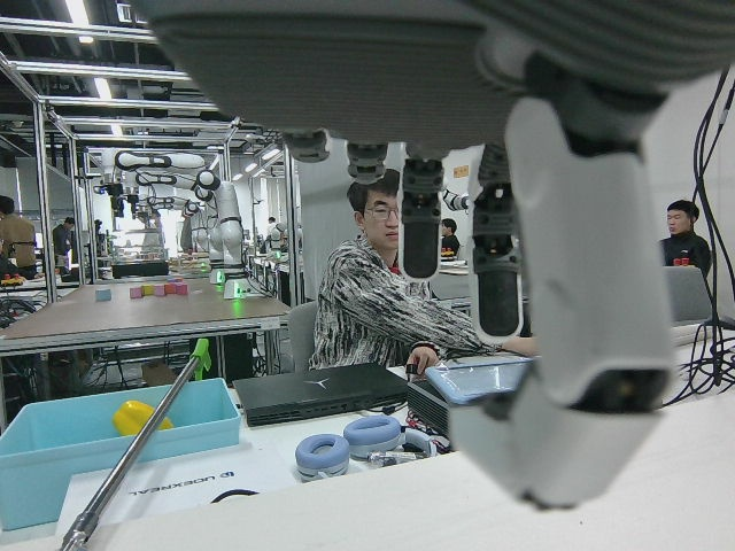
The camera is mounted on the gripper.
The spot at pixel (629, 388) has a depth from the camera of 0.075 m.
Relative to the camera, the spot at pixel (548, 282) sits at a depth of 0.080 m.
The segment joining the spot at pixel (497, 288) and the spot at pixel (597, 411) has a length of 0.118 m.
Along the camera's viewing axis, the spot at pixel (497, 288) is 0.194 m out.
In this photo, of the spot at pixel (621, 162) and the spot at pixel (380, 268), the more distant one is the spot at pixel (380, 268).
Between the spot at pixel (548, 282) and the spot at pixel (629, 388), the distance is 0.019 m.
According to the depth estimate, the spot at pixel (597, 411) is 0.078 m from the camera.
